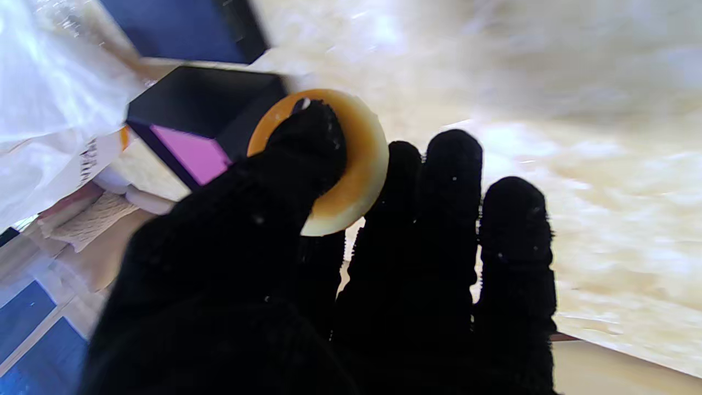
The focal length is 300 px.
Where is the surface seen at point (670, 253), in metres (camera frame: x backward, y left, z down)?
(-0.192, -0.211, 0.033)

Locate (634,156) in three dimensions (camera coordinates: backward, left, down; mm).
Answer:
(-156, -151, -24)

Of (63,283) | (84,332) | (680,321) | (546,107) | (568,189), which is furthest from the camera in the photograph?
(63,283)

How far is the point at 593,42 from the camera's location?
0.13m

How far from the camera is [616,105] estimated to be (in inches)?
5.54

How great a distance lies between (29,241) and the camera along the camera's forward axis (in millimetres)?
919

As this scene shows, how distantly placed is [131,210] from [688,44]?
106.5cm

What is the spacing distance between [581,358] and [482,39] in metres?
0.39

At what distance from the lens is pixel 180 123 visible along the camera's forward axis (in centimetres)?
21.7

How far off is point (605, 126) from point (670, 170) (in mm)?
43

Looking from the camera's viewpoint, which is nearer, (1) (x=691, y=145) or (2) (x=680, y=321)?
(1) (x=691, y=145)

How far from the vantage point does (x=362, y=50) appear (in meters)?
0.18

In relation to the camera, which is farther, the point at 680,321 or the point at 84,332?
the point at 84,332

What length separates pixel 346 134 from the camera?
0.331 feet

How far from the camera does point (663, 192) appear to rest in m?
0.16

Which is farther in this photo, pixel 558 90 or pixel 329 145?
pixel 558 90

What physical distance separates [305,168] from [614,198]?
202mm

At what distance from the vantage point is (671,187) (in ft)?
0.52

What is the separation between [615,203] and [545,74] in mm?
102

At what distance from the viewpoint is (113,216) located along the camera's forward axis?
34.29 inches

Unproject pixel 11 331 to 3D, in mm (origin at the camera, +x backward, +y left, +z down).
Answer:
(-655, 754, 288)

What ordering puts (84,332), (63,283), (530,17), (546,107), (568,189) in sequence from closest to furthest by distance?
(530,17)
(546,107)
(568,189)
(84,332)
(63,283)

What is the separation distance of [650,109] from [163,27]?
291 millimetres
